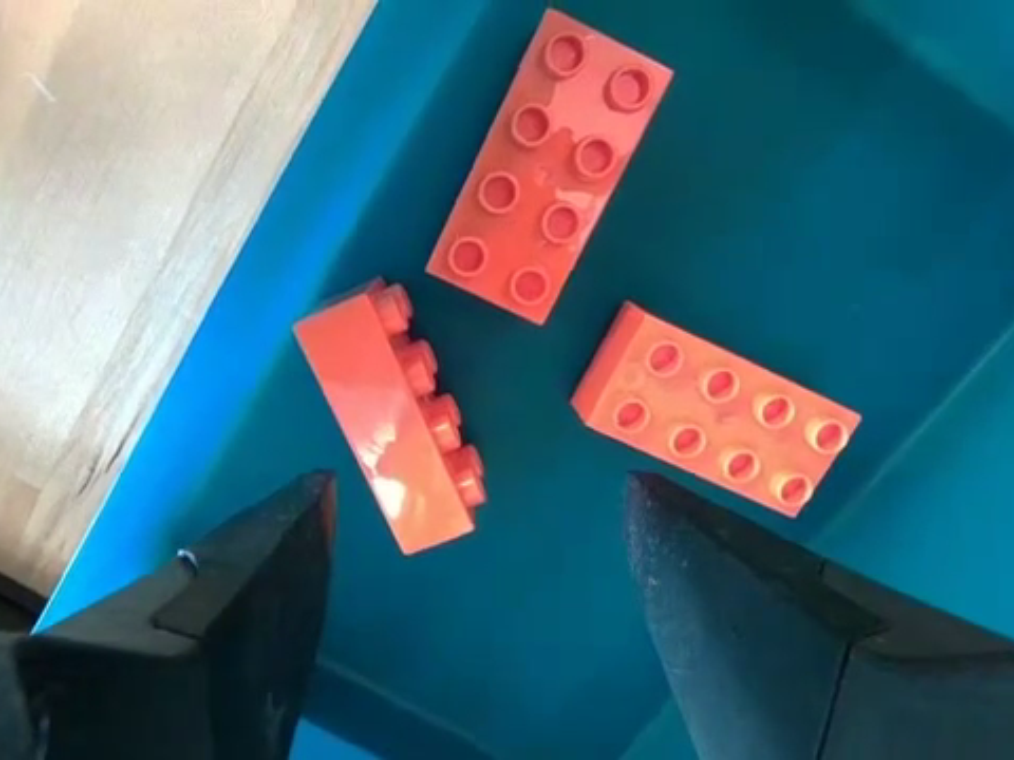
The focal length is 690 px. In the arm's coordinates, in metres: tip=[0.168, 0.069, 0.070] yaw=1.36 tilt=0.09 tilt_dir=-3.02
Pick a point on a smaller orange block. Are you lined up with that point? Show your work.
Smaller orange block: pixel (674, 397)
Going straight down, the gripper lands at: (475, 374)
Error right in the picture ≈ 0.049 m
Error up in the picture ≈ 0.000 m
Picture right, in the arm's axes = (cos(yaw), sin(yaw)) = (cos(1.36), sin(1.36)) = (0.209, 0.978)
Picture up, in the arm's axes = (-sin(yaw), cos(yaw)) = (-0.978, 0.209)
Move = error right × picture right + error up × picture up = 0.049 × (0.209, 0.978) + 0.000 × (-0.978, 0.209) = (0.010, 0.048) m
Target = tip + move = (0.168, 0.069) + (0.010, 0.048) = (0.178, 0.117) m
Distance to move = √(0.010² + 0.048²) = 0.049 m
Lined up (within 0.02 m)? 0.049 ≥ 0.02, so no
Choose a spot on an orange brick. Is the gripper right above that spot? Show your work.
Orange brick: pixel (586, 91)
Going straight down, the gripper lands at: (475, 374)
Error right in the picture ≈ 0.024 m
Error up in the picture ≈ 0.071 m
Picture right, in the arm's axes = (cos(yaw), sin(yaw)) = (cos(1.36), sin(1.36)) = (0.209, 0.978)
Picture up, in the arm's axes = (-sin(yaw), cos(yaw)) = (-0.978, 0.209)
Move = error right × picture right + error up × picture up = 0.024 × (0.209, 0.978) + 0.071 × (-0.978, 0.209) = (-0.064, 0.038) m
Target = tip + move = (0.168, 0.069) + (-0.064, 0.038) = (0.104, 0.107) m
Distance to move = √((-0.064)² + 0.038²) = 0.074 m
Lined up (within 0.02 m)? 0.074 ≥ 0.02, so no
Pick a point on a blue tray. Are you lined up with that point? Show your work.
Blue tray: pixel (843, 224)
Going straight down, the gripper lands at: (475, 374)
Error right in the picture ≈ 0.097 m
Error up in the picture ≈ 0.041 m
Picture right, in the arm's axes = (cos(yaw), sin(yaw)) = (cos(1.36), sin(1.36)) = (0.209, 0.978)
Picture up, in the arm's axes = (-sin(yaw), cos(yaw)) = (-0.978, 0.209)
Move = error right × picture right + error up × picture up = 0.097 × (0.209, 0.978) + 0.041 × (-0.978, 0.209) = (-0.020, 0.103) m
Target = tip + move = (0.168, 0.069) + (-0.020, 0.103) = (0.148, 0.172) m
Distance to move = √((-0.020)² + 0.103²) = 0.105 m
Lined up (within 0.02 m)? 0.105 ≥ 0.02, so no
